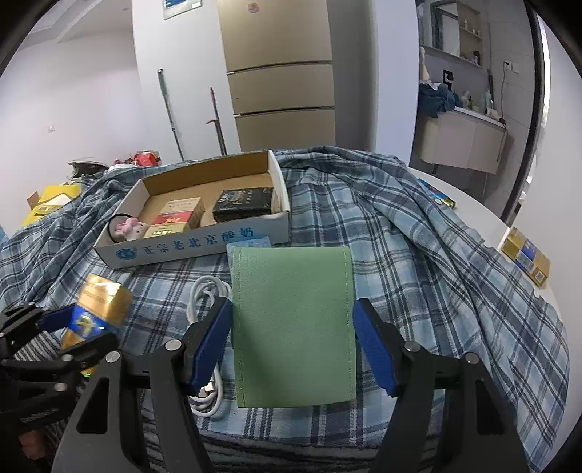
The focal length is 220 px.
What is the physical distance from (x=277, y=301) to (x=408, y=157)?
1394 millimetres

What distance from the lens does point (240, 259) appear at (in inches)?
4.88

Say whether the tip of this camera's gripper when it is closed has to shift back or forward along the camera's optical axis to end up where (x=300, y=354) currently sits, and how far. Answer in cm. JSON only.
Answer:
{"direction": "back", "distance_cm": 2.1}

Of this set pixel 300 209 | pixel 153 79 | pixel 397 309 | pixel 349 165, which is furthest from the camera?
pixel 153 79

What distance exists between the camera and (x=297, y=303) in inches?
4.59

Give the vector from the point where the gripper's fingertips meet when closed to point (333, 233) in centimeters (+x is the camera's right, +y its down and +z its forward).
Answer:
(4.6, -4.7, 11.3)

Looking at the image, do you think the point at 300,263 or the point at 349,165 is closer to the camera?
the point at 300,263

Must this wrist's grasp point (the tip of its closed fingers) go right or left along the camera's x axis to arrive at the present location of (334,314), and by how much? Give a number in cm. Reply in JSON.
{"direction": "right", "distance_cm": 2.3}

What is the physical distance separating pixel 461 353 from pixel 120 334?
0.984 ft

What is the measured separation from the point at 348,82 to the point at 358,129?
1.209 feet

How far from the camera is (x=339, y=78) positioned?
3.927 feet

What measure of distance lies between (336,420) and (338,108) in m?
1.67

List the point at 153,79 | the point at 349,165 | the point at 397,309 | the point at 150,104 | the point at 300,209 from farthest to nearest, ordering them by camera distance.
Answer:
1. the point at 150,104
2. the point at 153,79
3. the point at 349,165
4. the point at 300,209
5. the point at 397,309

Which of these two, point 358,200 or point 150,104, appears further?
point 150,104

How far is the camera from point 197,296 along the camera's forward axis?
0.19 m

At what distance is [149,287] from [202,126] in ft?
5.54

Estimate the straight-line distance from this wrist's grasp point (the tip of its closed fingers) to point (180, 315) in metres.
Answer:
0.11

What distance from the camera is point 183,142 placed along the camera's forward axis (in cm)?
157.2

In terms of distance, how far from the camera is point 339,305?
11.7 cm

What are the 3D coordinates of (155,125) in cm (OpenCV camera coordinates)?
(-113.8, -99.4, 145.1)

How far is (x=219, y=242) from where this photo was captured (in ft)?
0.71

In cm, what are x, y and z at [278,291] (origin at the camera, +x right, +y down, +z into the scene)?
(-0.6, 2.6, 11.8)

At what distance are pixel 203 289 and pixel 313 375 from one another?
134 millimetres

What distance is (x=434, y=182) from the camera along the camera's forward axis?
32.6 centimetres

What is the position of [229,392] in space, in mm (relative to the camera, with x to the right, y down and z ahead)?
(-42, 104, 127)

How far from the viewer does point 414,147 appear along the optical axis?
120.3 cm
